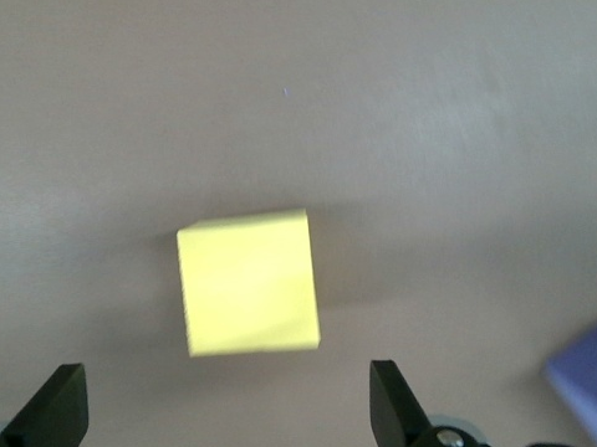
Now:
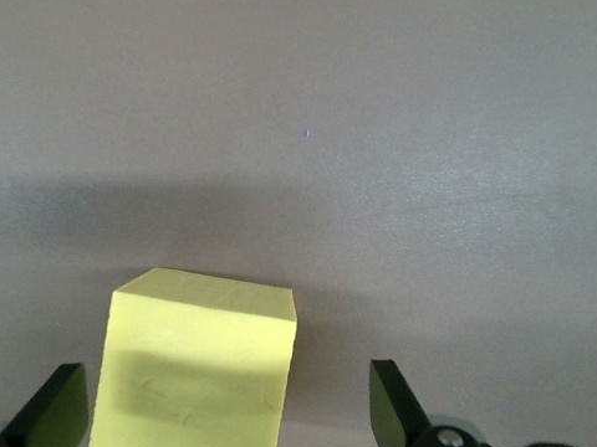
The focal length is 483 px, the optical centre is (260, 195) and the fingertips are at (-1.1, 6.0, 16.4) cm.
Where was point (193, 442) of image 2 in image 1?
[258, 322]
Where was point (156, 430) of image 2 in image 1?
[231, 319]
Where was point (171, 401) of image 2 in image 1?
[236, 299]
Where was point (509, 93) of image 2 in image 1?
[429, 18]
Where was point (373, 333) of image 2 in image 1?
[378, 228]
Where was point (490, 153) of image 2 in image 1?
[427, 68]
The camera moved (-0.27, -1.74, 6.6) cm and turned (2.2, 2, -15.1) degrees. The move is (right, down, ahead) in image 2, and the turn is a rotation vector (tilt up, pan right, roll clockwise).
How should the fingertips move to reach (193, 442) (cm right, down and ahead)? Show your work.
Same point in image 1: (258, 322)
Lens distortion: small
Corrected for the turn = (258, 322) rotated by (-2.2, -2, 15.1) degrees = (205, 335)
Parallax in y = 335 - 442 = -107 px
Pixels from centre = 335 - 195 = 140 px
Depth = (focal length × move down - pixels from centre × move ahead) / parallax = (483 × (-1.74) - 140 × 6.6) / (-107) = (-840.42 - 924) / (-107) = -1764.42 / (-107) = 16.5 cm
Right of the camera = (x - centre x) × depth / focal length = (193 - 260) × 16.5 / 483 = -2.3 cm
Down from the camera = (y - centre y) × depth / focal length = (442 - 195) × 16.5 / 483 = 8.4 cm
Offset = (right, down, depth) - fingertips = (-2.3, 8.4, 16.5) - (-1.1, 6.0, 16.4) = (-1.2, 2.4, 0.1) cm
Would closing now pinch that exact spot? no
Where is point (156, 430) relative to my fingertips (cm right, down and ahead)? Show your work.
Same point in image 1: (231, 319)
Lens distortion: small
Corrected for the turn = (231, 319) rotated by (-2.2, -2, 15.1) degrees = (180, 325)
Parallax in y = 325 - 430 = -105 px
Pixels from centre = 325 - 195 = 130 px
Depth = (focal length × move down - pixels from centre × move ahead) / parallax = (483 × (-1.74) - 130 × 6.6) / (-105) = (-840.42 - 858) / (-105) = -1698.42 / (-105) = 16.2 cm
Right of the camera = (x - centre x) × depth / focal length = (156 - 260) × 16.2 / 483 = -3.5 cm
Down from the camera = (y - centre y) × depth / focal length = (430 - 195) × 16.2 / 483 = 7.9 cm
Offset = (right, down, depth) - fingertips = (-3.5, 7.9, 16.2) - (-1.1, 6.0, 16.4) = (-2.4, 1.9, -0.2) cm
Would closing now pinch that exact spot? no
